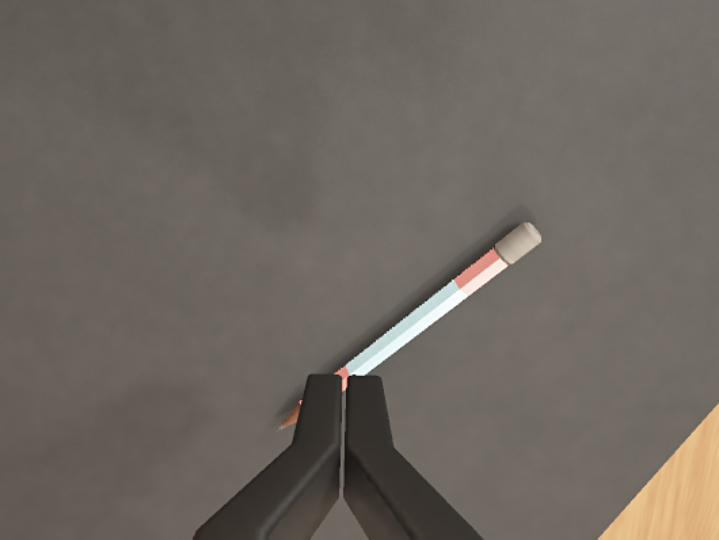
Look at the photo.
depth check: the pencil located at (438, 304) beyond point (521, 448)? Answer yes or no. No
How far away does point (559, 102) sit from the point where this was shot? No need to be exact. 14 cm
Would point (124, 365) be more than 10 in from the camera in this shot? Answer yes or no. No
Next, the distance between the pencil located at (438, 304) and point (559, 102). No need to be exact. 7 cm
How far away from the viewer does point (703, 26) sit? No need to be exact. 13 cm
